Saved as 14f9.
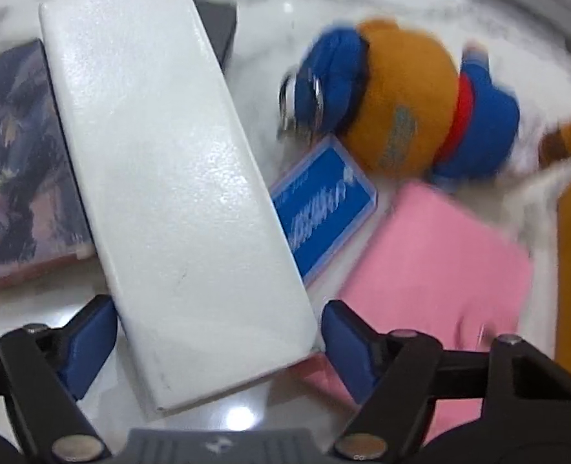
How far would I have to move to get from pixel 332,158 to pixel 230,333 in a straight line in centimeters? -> 10.2 centimeters
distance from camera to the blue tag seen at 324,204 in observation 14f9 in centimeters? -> 20.1 centimeters
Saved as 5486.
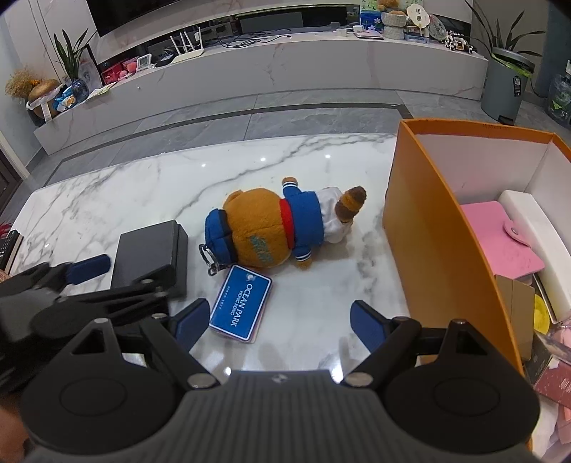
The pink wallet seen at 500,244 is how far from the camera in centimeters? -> 18.4 centimeters
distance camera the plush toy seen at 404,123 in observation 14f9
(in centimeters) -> 19.2 centimeters
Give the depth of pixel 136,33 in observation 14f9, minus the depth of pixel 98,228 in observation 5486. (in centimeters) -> -17.9 centimeters
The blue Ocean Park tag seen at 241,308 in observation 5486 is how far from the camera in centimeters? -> 21.4 centimeters
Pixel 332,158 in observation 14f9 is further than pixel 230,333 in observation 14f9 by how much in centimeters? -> 7.6 centimeters
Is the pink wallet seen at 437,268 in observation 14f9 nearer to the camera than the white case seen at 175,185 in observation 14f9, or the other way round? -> the white case
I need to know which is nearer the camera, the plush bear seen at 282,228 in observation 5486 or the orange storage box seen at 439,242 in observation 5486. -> the orange storage box
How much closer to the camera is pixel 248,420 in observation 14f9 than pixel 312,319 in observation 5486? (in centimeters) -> 4.3 centimeters
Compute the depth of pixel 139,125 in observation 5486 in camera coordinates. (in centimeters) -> 140.5 centimeters
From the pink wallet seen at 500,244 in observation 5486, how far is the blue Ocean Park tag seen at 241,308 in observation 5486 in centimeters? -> 24.0 centimeters
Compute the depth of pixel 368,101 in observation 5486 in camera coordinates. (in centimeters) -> 117.7 centimeters
